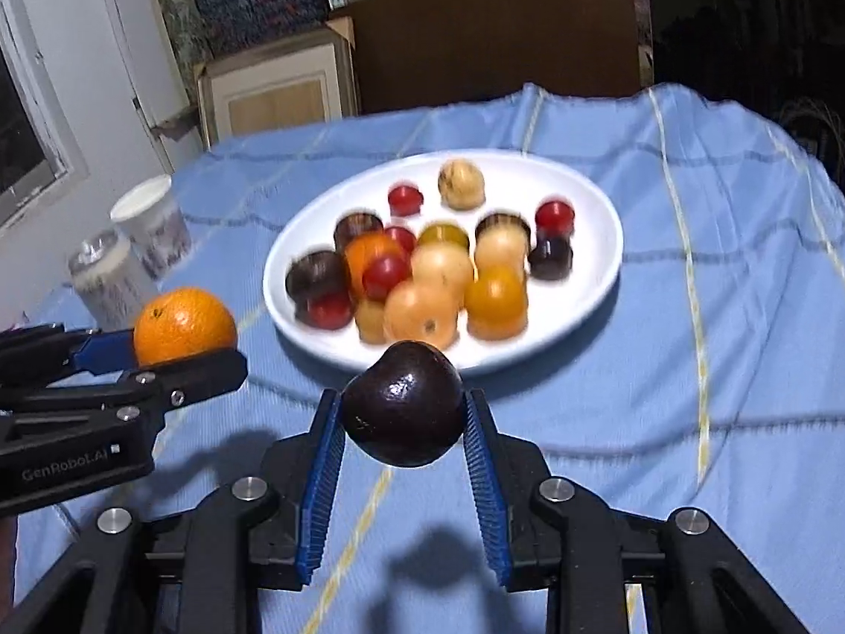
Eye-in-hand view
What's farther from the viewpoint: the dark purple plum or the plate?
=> the plate
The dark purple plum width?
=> roughly 31 mm
